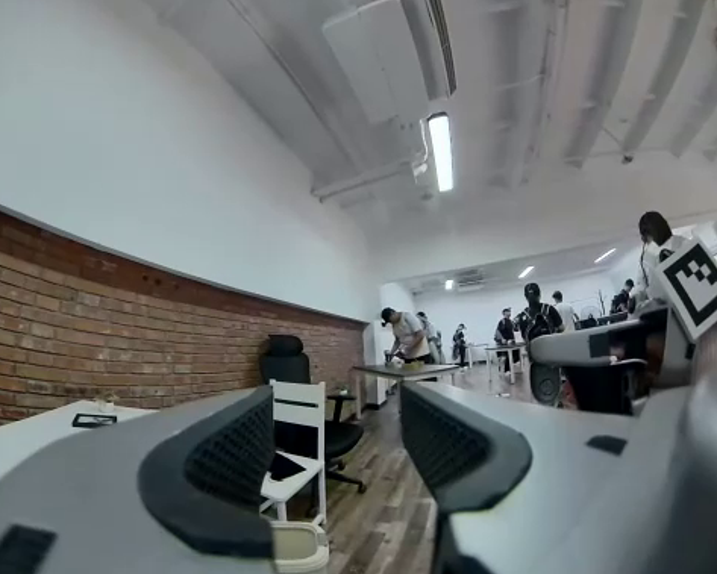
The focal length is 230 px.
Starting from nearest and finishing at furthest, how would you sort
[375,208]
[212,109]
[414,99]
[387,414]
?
[212,109], [414,99], [387,414], [375,208]

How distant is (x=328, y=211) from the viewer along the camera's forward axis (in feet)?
9.059

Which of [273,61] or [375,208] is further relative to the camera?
[375,208]

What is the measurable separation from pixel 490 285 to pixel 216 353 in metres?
6.876

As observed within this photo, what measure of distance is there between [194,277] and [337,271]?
180.5 centimetres

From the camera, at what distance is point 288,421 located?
3.821 ft

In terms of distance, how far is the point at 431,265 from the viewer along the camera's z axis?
3590 millimetres

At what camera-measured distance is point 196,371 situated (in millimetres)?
1108

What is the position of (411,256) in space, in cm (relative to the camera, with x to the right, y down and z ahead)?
(88.2, -49.4, 373.5)

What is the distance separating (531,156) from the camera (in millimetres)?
2623

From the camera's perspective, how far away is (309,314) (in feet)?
7.678

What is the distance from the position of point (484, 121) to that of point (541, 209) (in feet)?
6.230

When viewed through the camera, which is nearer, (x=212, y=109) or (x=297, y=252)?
(x=212, y=109)

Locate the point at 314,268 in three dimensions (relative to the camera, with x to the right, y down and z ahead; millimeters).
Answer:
(-446, -183, 2289)

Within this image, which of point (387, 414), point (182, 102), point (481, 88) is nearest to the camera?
point (182, 102)

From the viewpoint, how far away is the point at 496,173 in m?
2.991

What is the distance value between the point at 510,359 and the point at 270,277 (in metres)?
4.632

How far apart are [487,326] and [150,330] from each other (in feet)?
23.191

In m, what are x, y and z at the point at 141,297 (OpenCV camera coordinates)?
(-1.080, 0.075, 0.864)

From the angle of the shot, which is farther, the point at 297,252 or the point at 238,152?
the point at 297,252

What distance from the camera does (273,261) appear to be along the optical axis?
67.41 inches

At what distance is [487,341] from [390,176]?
569.7 centimetres

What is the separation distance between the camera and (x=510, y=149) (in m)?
2.523
